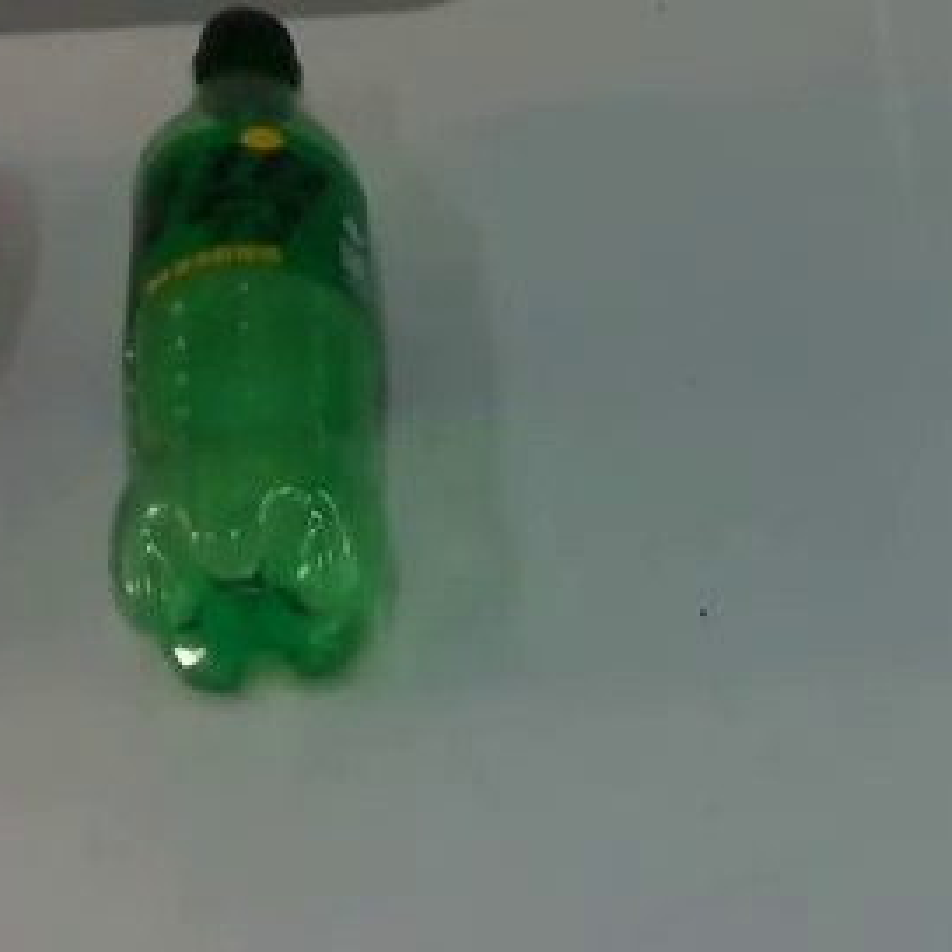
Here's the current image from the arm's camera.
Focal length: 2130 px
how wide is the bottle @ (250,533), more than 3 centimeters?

Yes.

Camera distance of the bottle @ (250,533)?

48.9 centimeters.

